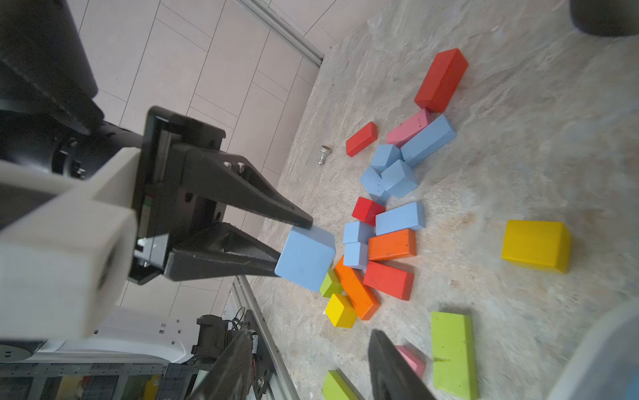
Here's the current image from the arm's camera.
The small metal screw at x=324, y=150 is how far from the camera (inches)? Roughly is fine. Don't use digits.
Nineteen inches.

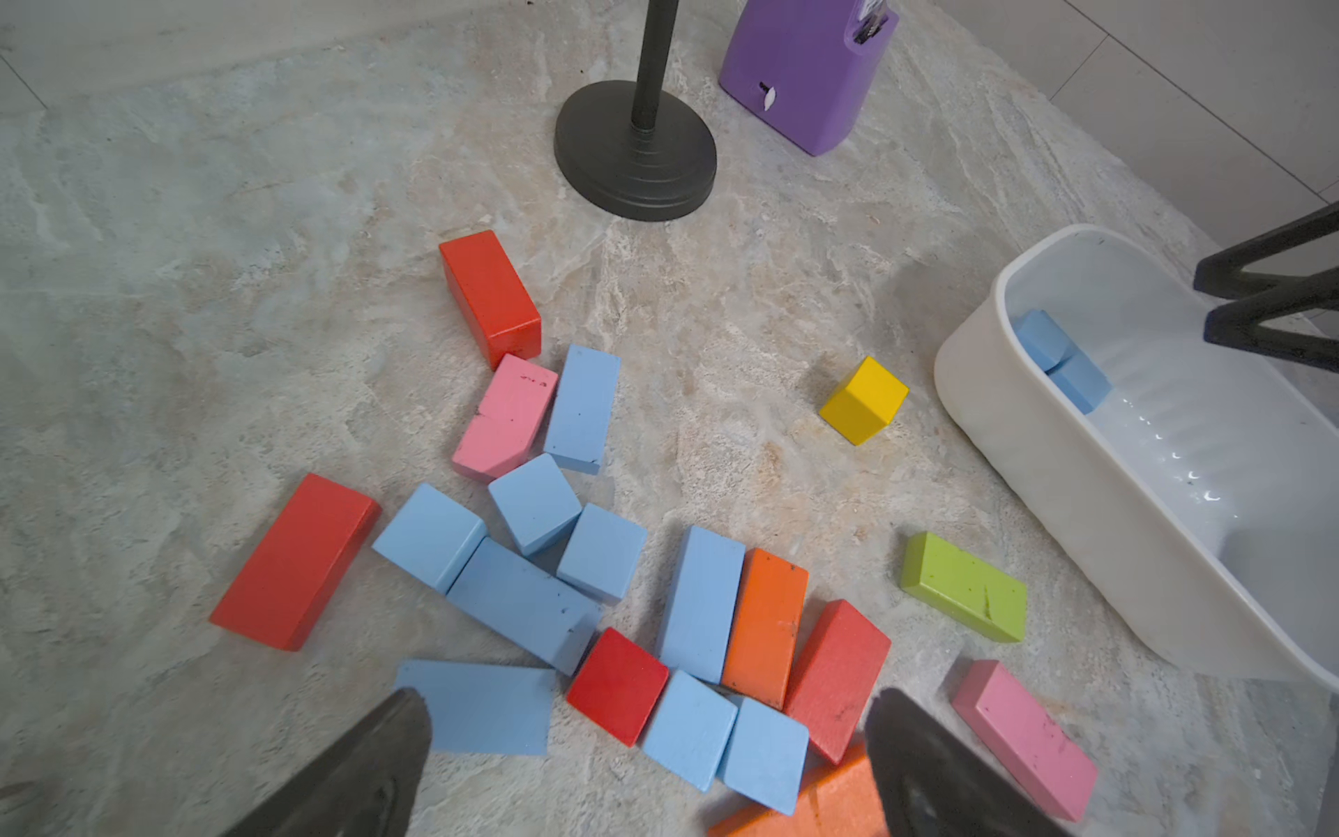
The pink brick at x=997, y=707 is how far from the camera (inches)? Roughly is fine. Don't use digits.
Eight inches.

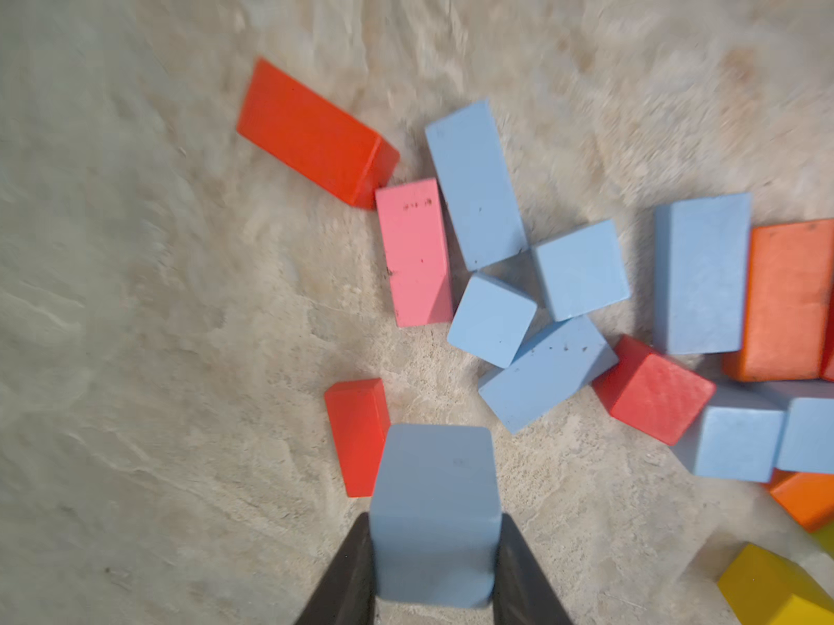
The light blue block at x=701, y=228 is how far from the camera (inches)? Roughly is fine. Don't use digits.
Five inches.

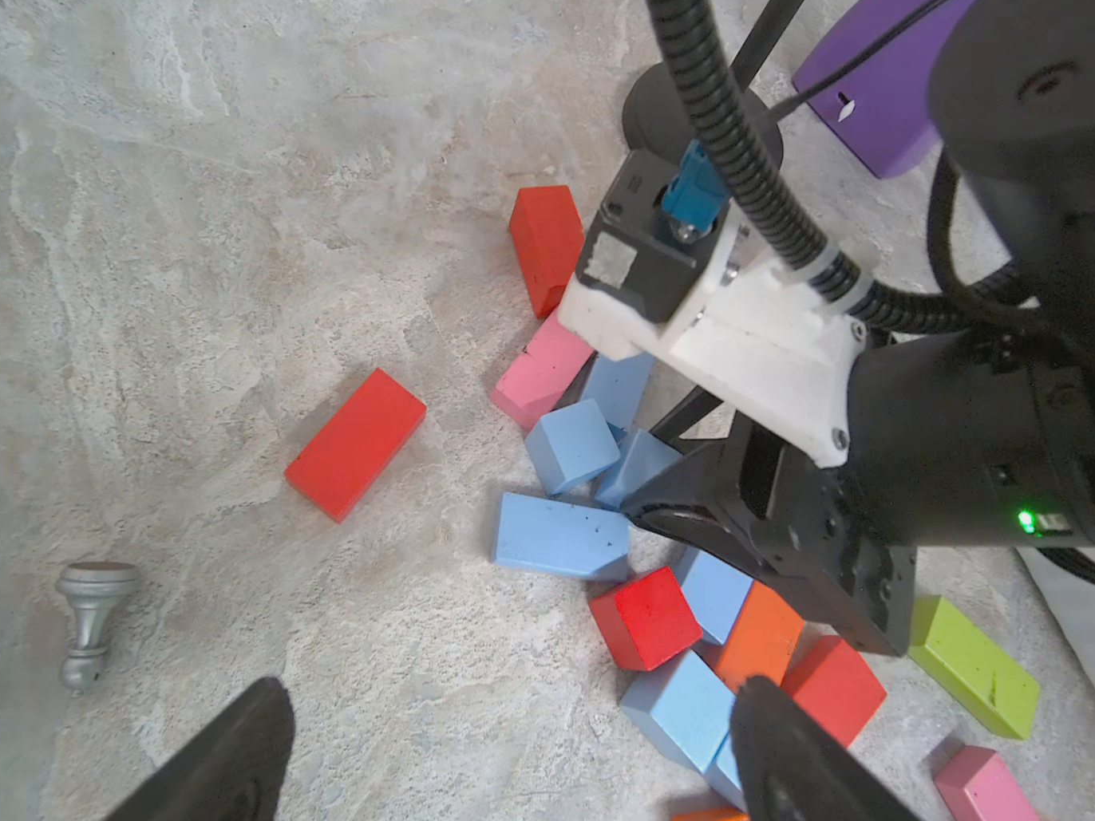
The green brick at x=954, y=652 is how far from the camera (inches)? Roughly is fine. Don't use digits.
Ten inches.

